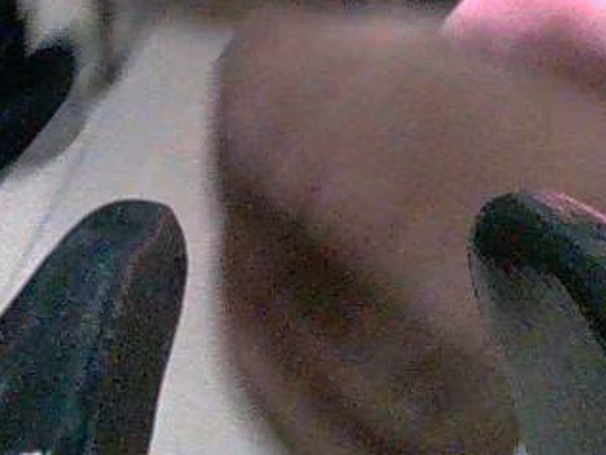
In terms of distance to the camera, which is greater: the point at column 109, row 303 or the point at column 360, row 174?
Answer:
The point at column 360, row 174
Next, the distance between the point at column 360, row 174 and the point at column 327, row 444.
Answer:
Approx. 296mm
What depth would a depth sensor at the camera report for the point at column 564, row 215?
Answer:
Approx. 89mm
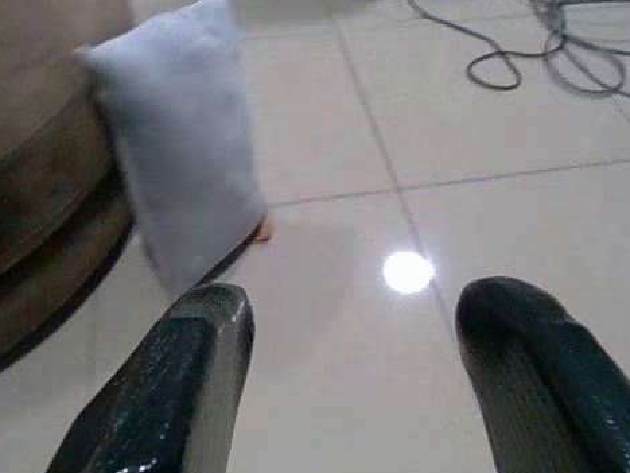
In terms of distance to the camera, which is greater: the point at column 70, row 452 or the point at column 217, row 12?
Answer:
The point at column 217, row 12
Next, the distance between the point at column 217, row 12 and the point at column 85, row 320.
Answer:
Approx. 512mm
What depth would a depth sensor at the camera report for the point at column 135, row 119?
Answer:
Approx. 713mm
